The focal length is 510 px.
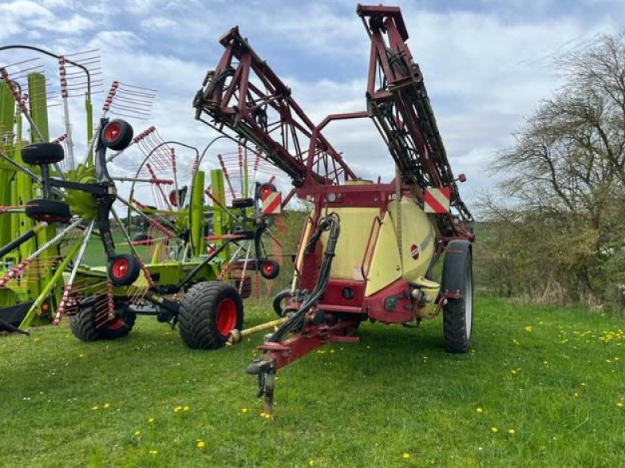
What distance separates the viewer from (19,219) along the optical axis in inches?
203

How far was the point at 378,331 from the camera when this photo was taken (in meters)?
7.15

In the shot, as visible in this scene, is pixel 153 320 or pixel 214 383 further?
pixel 153 320

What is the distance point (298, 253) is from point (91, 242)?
211 cm

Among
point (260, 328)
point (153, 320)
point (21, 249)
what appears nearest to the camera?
point (260, 328)

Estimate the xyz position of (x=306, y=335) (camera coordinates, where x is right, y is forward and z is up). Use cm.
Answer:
(-5, 441, -87)

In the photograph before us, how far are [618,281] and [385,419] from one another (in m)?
8.40

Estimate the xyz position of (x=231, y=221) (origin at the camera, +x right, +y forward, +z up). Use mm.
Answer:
(-1307, 8359, 207)

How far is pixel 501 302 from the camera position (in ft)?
36.4

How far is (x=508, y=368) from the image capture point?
5.31 metres

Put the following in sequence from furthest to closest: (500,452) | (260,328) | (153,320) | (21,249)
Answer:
(153,320), (21,249), (260,328), (500,452)

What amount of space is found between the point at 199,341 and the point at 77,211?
206 cm

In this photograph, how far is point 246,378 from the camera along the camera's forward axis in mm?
4989

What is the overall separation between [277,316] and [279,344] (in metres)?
5.22

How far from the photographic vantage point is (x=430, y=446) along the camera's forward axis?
3429 mm

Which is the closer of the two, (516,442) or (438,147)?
(516,442)

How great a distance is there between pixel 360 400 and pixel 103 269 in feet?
12.7

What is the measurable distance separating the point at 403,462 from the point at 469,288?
3823 millimetres

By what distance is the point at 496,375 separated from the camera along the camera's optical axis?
5015mm

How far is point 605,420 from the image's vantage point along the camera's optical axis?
385 cm

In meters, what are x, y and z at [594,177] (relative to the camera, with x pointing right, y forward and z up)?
(6.65, 12.12, 1.34)

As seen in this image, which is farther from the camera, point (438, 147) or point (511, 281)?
point (511, 281)

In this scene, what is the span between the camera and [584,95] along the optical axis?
483 inches
